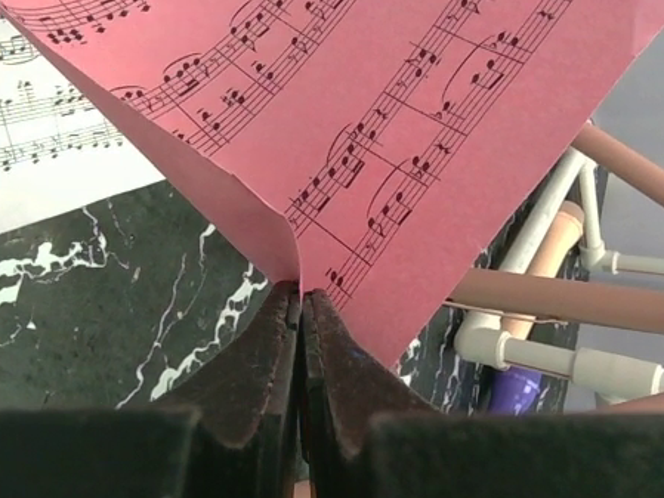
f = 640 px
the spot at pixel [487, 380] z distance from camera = 69 centimetres
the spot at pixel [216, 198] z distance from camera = 14 centimetres
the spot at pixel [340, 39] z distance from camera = 15 centimetres
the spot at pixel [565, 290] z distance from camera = 33 centimetres
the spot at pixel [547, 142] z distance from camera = 14 centimetres
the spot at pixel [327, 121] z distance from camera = 15 centimetres
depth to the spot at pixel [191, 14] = 15 centimetres
